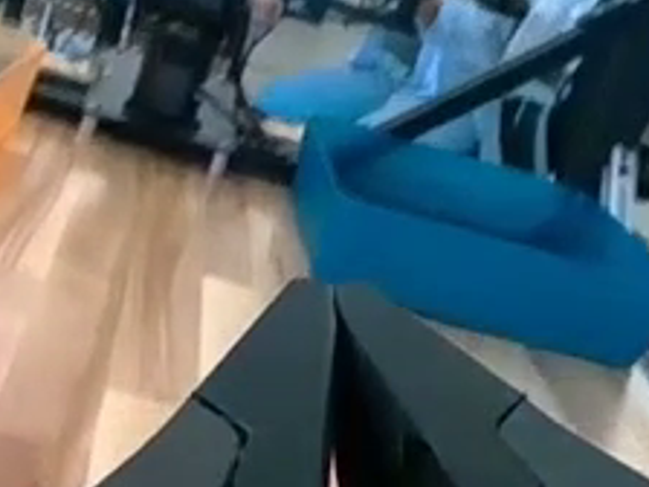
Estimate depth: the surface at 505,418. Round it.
~7 centimeters
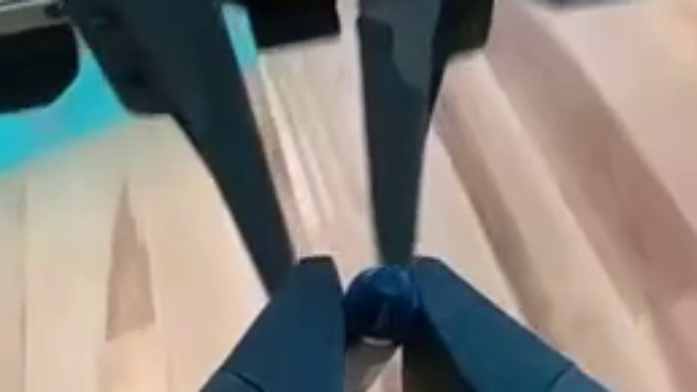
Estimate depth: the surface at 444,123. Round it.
~50 centimeters
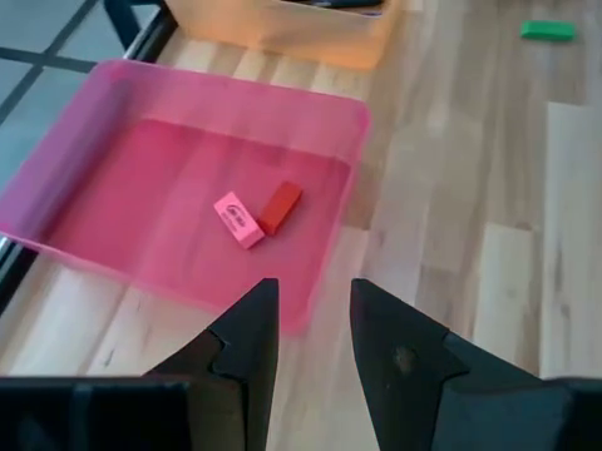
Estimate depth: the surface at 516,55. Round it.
~42 centimeters
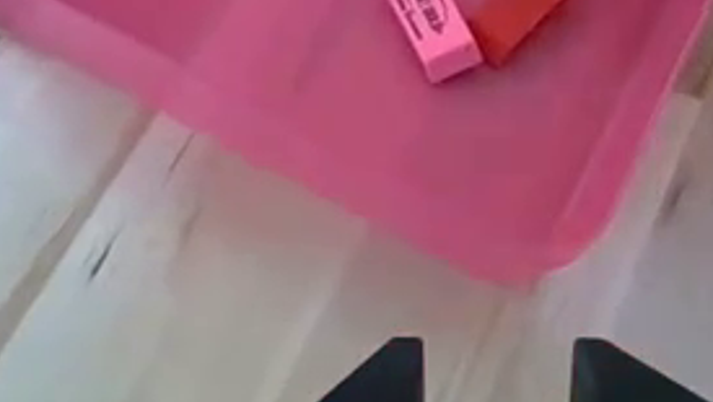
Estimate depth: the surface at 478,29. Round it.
~32 centimeters
